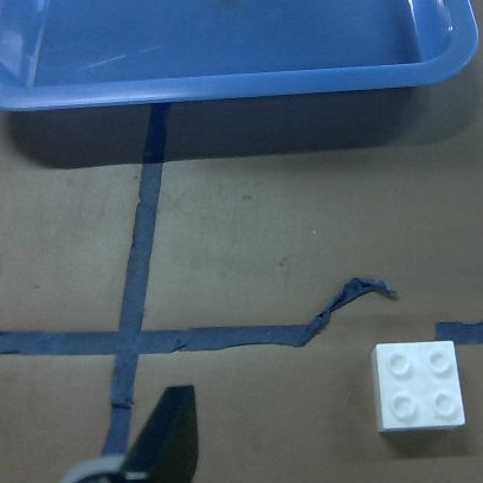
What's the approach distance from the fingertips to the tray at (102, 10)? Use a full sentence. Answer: The gripper's remaining advance to be level with the tray at (102, 10) is 18.9 centimeters.
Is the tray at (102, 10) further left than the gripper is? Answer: Yes
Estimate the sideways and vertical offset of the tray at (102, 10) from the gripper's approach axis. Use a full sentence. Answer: The alignment correction needed for the tray at (102, 10) in the end effector's frame is 14.4 centimeters left and 15.2 centimeters up.
